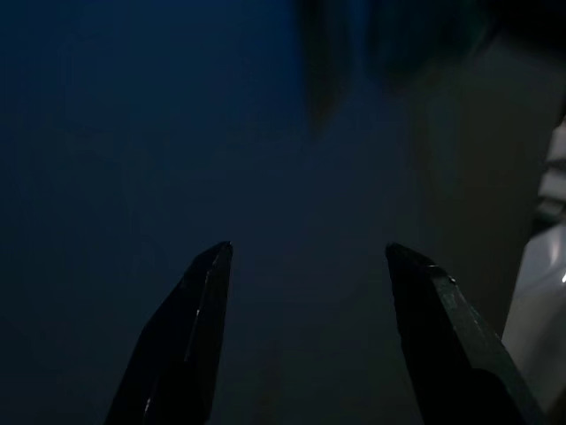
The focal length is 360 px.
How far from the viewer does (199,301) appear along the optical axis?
0.08 meters

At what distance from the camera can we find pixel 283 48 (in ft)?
0.78

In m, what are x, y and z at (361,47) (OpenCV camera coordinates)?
(0.059, -0.126, 0.268)

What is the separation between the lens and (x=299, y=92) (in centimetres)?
25.6

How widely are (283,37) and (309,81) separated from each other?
0.116ft

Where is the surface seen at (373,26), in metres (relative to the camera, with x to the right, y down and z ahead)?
(0.068, -0.142, 0.265)

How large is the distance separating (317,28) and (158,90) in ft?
0.39

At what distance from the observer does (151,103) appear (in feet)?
0.69

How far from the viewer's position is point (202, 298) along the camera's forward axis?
80 mm

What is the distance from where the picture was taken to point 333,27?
25.1 centimetres

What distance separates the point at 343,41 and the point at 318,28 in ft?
0.08

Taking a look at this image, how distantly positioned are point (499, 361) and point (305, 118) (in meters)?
0.23

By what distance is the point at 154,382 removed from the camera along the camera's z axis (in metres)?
0.06

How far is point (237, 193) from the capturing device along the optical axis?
260mm

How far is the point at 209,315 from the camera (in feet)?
0.27

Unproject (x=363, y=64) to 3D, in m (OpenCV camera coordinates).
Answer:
(0.062, -0.116, 0.274)

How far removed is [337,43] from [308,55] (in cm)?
2.6

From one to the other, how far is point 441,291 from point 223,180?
0.19 m
